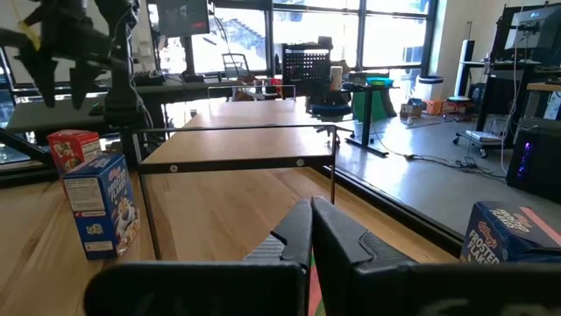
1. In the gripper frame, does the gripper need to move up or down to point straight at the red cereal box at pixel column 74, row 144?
down
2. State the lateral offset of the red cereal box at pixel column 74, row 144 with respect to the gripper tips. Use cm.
left 31.5 centimeters
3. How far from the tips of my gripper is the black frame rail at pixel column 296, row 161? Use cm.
about 18.3 centimeters
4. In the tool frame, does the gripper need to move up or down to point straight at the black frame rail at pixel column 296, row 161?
down
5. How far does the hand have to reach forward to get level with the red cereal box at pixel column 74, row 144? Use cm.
about 29.2 centimeters
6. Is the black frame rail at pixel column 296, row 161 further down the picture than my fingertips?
no
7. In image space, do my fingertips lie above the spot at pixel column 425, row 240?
yes
